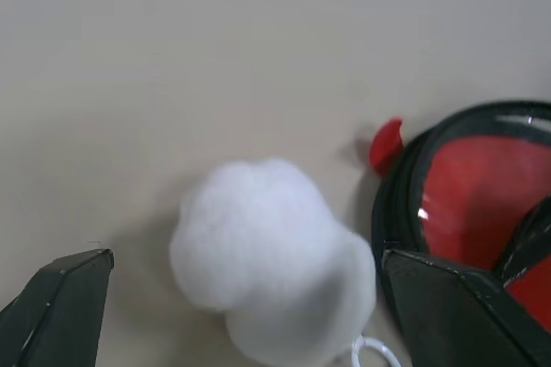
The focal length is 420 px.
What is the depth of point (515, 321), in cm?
6.5
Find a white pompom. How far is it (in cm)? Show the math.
Pixel: (262, 254)
Edges: (197, 187), (351, 341)
Span in the image = √((351 - 197)² + (341 - 187)²) = 218 px
Real span ≈ 5.8 cm
Distance from the camera = focal length × real span / span in the image = 420 × 5.8 / 218 = 11.2 cm
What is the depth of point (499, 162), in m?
0.18
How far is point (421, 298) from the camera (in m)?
0.09
